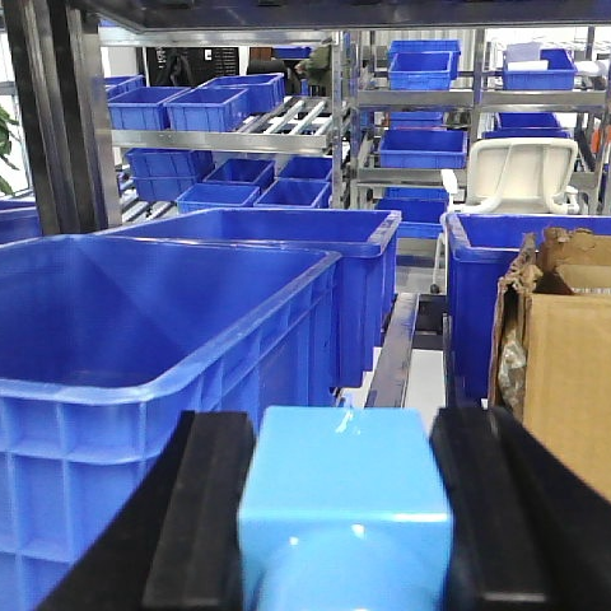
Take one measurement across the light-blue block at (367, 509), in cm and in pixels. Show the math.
True span ~ 3.0 cm
Edge pixels: (239, 509), (449, 509)
Apparent span = 449 - 239 = 210 px
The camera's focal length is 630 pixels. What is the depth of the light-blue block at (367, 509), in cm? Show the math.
Distance = focal length * true span / apparent span = 630 * 3.0 / 210 = 9.0 cm
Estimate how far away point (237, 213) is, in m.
1.103
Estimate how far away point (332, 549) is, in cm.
8.7
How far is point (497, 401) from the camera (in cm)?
38.3
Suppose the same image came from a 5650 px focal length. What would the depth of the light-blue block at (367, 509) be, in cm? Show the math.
Distance = focal length * true span / apparent span = 5650 * 3.0 / 210 = 80.7 cm
